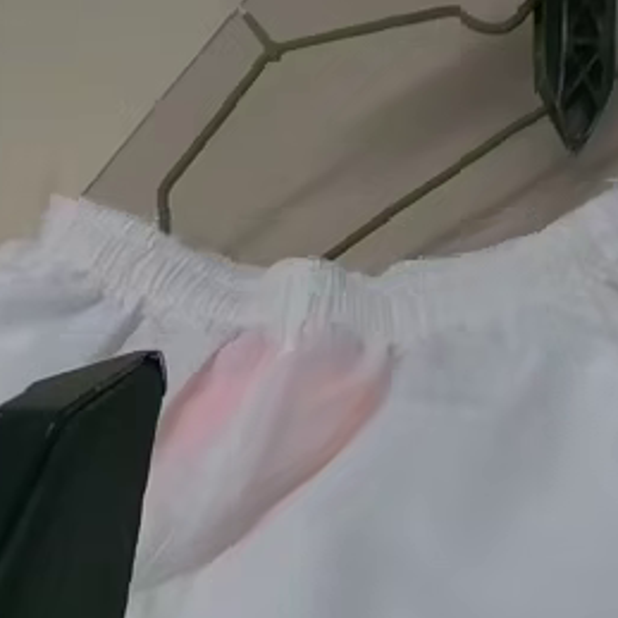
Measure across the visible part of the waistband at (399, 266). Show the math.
Actual size ≈ 22.5 cm
Opposite edges: (80, 272), (614, 262)
Size in the image = √((614 - 80)² + (272 - 262)²) = 534 px
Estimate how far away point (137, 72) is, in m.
0.555
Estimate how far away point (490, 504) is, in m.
0.286
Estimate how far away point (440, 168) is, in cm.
42.1
